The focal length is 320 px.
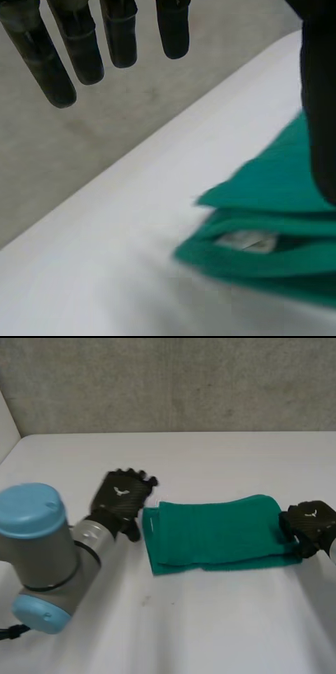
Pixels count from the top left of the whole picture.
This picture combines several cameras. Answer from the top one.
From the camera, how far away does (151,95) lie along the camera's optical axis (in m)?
0.711

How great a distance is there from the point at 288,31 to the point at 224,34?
0.236m

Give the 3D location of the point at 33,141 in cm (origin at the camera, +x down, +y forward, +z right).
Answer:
(-5.0, 60.3, -24.8)

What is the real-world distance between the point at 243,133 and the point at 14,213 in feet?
1.424

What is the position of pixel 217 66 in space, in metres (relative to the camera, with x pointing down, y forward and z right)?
(-0.252, 0.791, 0.122)

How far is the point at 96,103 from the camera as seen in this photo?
65.4cm

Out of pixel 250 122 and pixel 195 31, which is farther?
pixel 195 31

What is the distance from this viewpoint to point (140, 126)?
2.305 feet

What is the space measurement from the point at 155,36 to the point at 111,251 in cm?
51.9

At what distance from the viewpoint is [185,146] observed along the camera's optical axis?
510 millimetres

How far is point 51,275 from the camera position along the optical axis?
379mm

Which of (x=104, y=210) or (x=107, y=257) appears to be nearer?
(x=107, y=257)

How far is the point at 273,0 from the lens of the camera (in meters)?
0.872

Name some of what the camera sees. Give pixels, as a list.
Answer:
- small white tag (249, 241)

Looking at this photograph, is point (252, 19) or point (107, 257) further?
point (252, 19)

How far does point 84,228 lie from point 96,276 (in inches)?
5.29

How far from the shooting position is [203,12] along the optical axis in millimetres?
765

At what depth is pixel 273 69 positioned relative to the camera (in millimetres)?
626
